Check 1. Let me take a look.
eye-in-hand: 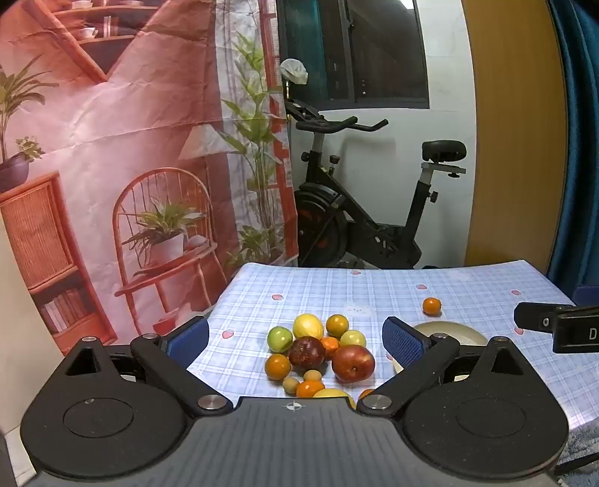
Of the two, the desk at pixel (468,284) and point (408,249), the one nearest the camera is the desk at pixel (468,284).
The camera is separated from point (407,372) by 7.2 centimeters.
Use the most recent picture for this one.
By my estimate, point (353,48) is 122.0 centimeters from the camera.
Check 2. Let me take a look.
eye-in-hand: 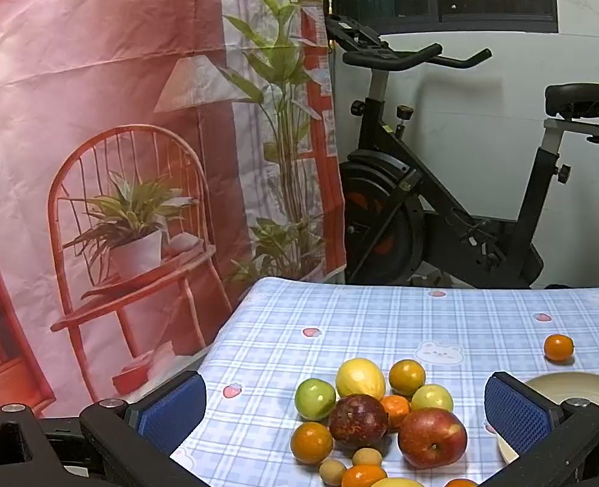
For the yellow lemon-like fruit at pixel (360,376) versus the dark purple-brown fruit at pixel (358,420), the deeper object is the yellow lemon-like fruit.
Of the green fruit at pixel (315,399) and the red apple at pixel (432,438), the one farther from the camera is the green fruit.
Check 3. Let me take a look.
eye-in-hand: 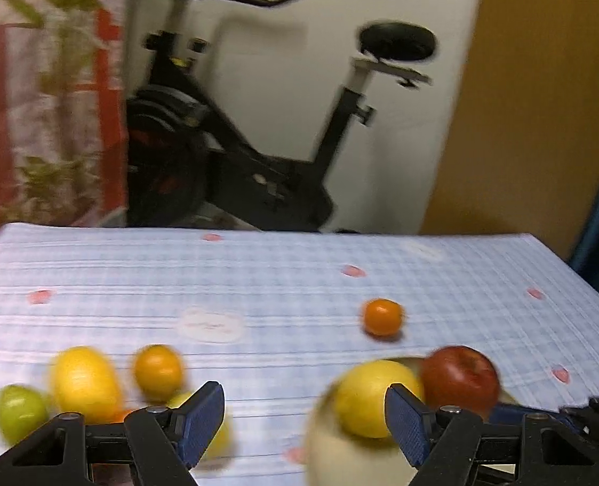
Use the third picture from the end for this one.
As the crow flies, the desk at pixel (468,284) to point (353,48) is 136.8 centimeters.
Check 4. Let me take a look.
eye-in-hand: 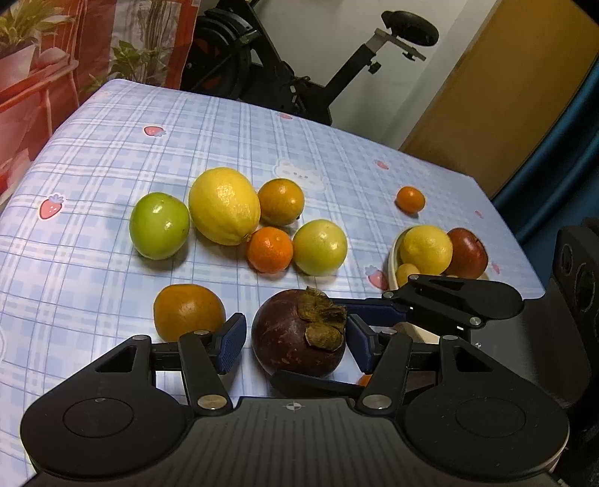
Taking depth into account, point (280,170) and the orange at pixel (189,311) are 19.8 centimeters apart.
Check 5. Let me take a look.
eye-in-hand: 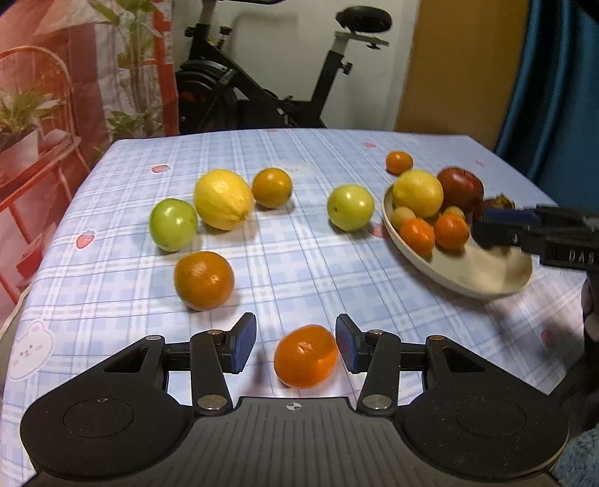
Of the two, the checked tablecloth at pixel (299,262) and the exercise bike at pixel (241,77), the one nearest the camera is the checked tablecloth.
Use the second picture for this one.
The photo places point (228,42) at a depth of 92.5 centimeters.
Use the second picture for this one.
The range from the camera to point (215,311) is 104.7 centimeters.
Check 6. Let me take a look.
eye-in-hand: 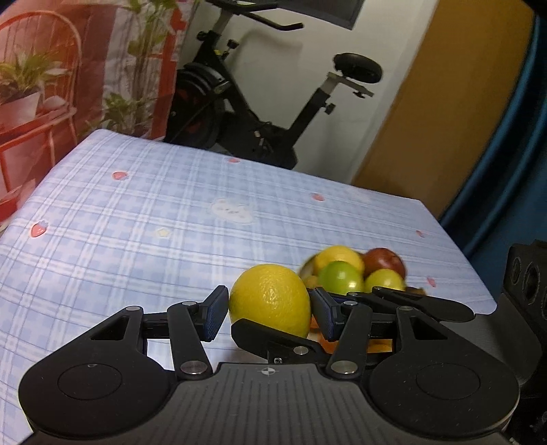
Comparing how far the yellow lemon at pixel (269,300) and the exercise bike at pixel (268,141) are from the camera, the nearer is the yellow lemon.
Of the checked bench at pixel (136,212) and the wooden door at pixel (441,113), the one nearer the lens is the checked bench.
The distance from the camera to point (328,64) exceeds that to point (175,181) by 66.4 centimeters.
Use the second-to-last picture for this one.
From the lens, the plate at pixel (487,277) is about 22.9 centimeters away.
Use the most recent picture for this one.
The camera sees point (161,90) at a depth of 81.8 centimeters.
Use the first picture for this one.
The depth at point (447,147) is 83.5 centimeters.
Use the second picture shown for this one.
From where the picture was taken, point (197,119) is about 91.4 centimeters away.
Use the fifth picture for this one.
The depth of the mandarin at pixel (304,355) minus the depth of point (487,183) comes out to -25.1 centimeters.
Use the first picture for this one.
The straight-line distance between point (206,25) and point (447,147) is 95.1 centimeters.
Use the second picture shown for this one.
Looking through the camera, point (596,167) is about 110.0 centimeters away.
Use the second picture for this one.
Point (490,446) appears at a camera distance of 36.6 centimeters.
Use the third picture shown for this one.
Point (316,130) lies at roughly 119.3 centimeters from the camera.
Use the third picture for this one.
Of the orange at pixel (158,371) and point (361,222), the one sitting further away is point (361,222).
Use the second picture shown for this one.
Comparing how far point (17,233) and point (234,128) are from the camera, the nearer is point (17,233).
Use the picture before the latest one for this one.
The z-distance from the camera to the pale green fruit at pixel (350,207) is 23.7 centimeters.
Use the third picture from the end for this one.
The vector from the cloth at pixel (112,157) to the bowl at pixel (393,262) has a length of 28.0 centimeters.
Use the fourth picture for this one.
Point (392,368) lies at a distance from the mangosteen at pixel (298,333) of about 6.0 centimeters.
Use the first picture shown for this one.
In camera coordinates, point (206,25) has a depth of 69.7 centimeters.
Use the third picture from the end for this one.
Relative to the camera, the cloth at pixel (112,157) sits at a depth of 21.4 centimeters.
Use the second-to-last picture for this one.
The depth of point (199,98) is 95.4 centimeters.
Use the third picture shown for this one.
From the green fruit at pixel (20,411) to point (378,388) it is 21.6 centimeters.
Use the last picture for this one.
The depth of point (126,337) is 6.9 centimeters.
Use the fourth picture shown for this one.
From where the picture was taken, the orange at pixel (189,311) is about 13.4 centimeters away.
